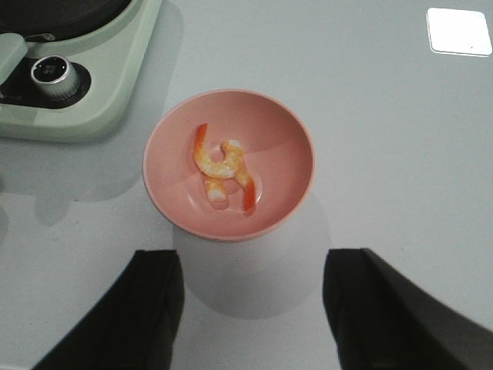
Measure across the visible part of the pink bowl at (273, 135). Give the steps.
Real span ~ 13.2 cm
Edges: (143, 165), (313, 165)
Apparent span = 313 - 143 = 170 px
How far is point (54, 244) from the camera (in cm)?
32.8
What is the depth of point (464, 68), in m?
0.414
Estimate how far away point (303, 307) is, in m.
0.303
